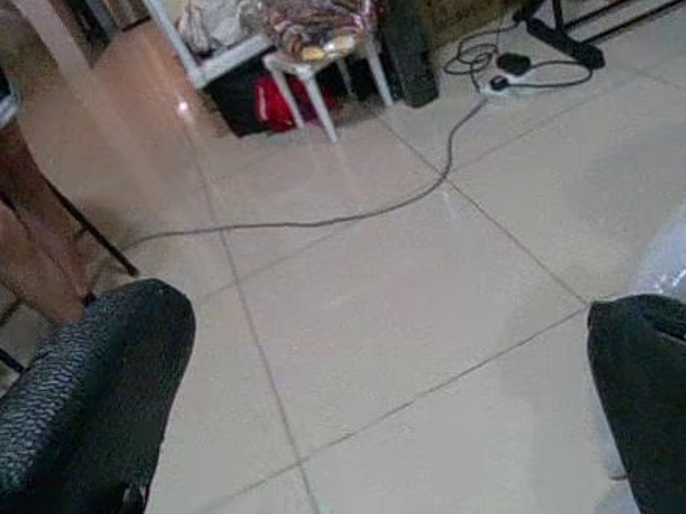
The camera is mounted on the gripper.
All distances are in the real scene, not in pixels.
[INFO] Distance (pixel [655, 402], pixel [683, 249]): 66 centimeters
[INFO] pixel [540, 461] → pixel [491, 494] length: 9 centimeters
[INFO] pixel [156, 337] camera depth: 8 centimeters
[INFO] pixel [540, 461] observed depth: 91 centimeters
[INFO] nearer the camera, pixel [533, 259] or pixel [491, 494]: pixel [491, 494]
